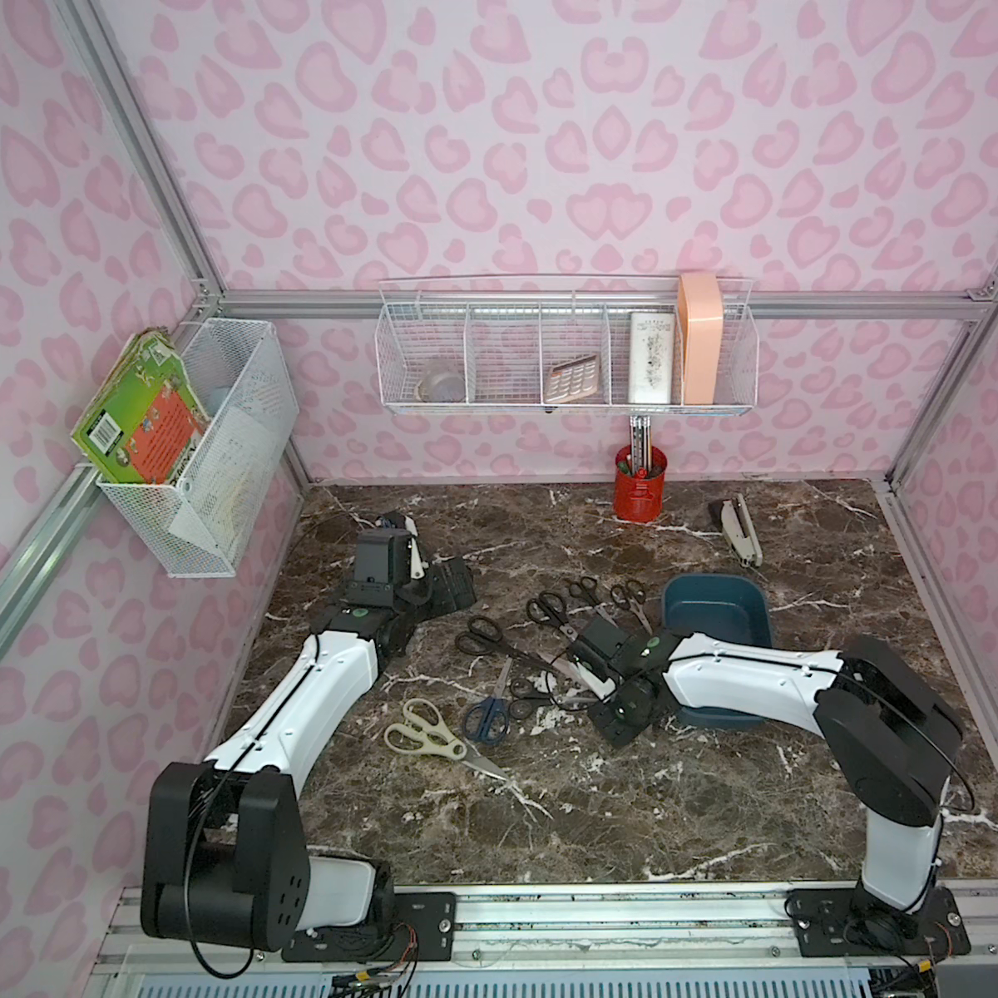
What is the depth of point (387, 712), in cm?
93.2
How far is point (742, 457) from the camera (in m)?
1.240
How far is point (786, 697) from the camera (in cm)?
53.6
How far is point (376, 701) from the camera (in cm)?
94.1
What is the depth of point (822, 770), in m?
0.872
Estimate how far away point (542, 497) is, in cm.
121.2
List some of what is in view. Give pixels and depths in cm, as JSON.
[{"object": "small calculator", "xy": [579, 379], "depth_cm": 95.2}, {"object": "tape roll on shelf", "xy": [441, 385], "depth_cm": 94.4}, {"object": "blue handled scissors", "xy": [487, 722], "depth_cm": 91.1}, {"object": "white mesh side basket", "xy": [205, 523], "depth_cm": 74.2}, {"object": "pink box on shelf", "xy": [700, 291], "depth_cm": 84.3}, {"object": "cream handled scissors", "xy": [425, 733], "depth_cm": 90.2}]
